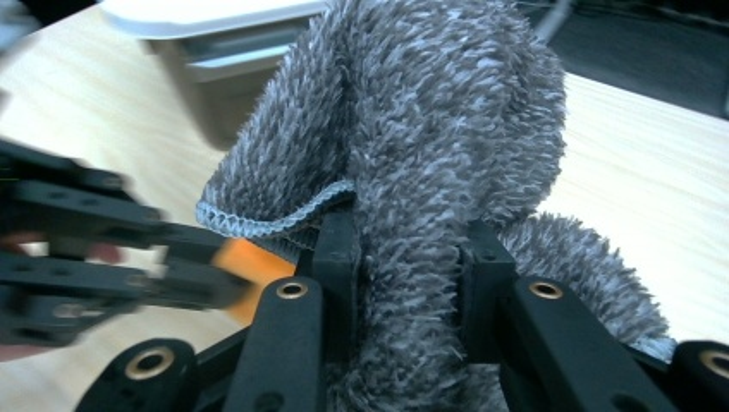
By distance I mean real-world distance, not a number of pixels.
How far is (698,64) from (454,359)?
211.2 centimetres

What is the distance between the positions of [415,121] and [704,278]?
0.308 meters

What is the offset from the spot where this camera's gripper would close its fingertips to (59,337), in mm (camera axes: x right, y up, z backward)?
(-109, -37, -10)

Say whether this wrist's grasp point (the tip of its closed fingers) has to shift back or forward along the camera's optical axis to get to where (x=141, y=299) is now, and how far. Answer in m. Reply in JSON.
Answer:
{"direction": "forward", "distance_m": 0.031}

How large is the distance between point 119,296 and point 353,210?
104mm

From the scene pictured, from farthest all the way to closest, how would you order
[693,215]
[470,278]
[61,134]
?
[61,134] → [693,215] → [470,278]

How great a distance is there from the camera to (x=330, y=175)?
9.4 centimetres

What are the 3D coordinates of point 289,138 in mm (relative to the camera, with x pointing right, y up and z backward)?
(-17, 16, -86)

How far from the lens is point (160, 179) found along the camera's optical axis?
1.028 ft

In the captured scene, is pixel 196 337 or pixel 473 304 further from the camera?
pixel 196 337

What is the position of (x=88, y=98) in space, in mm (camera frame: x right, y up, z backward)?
(-277, 108, -373)

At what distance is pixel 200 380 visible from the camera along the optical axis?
0.198 ft

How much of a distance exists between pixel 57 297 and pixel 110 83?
34.7 cm

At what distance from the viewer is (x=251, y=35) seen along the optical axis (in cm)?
23.6

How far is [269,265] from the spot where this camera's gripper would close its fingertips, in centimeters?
6.5

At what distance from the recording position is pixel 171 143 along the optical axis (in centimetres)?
33.8

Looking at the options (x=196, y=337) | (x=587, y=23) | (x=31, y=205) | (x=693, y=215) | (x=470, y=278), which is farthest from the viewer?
(x=587, y=23)

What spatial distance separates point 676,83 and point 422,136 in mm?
1918

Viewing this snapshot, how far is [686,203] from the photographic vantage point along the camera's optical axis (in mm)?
308

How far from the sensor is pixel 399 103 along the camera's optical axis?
8.1cm

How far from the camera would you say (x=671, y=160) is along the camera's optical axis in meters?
0.337

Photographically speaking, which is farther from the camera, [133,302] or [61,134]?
[61,134]

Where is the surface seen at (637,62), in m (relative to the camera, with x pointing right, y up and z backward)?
(1.145, 0.601, -1.554)

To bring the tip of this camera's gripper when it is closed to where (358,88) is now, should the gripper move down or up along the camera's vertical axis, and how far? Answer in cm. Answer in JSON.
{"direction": "up", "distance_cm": 3.3}

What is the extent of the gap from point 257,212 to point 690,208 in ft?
1.195

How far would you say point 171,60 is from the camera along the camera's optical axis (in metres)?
0.238

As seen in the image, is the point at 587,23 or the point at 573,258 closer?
the point at 573,258
